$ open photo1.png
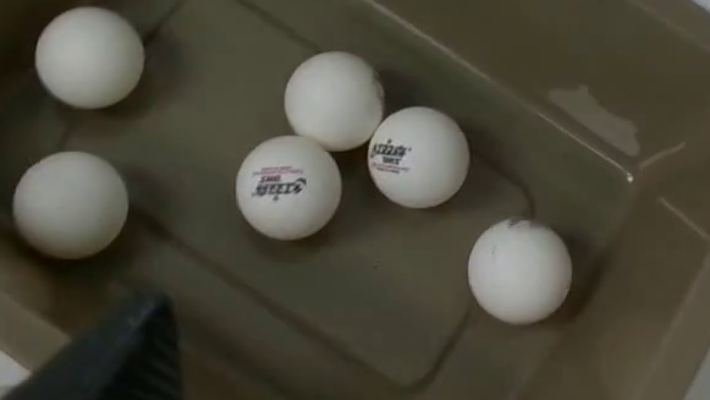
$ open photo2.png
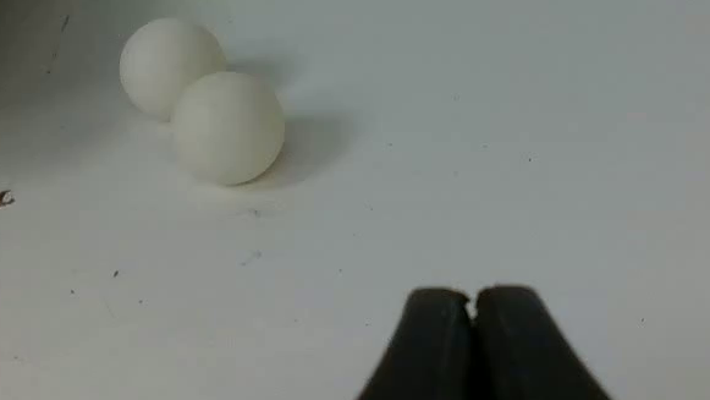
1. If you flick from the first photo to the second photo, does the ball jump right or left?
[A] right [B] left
A
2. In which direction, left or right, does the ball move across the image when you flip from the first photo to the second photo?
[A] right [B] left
A
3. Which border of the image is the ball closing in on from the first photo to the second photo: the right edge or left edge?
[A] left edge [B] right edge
B
